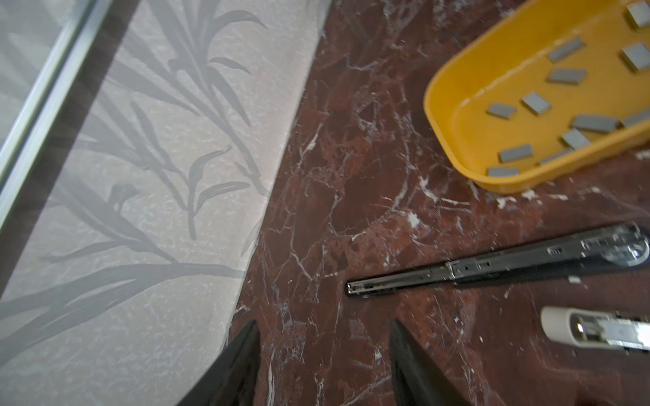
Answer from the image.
The distance between the lens and the point at (565, 84) is 24.7 cm.
The point at (402, 235) lies at roughly 32.2 cm from the camera.
Seen from the camera, the point at (295, 277) lies further off than the point at (244, 379) by about 35.9 cm.
Looking through the camera, the point at (173, 148) is about 46.3 cm away.
Measured from the camera, the point at (106, 75) is 38.6 cm away.
The straight-line distance between the point at (273, 46) and the point at (173, 148) is 35.2 cm.
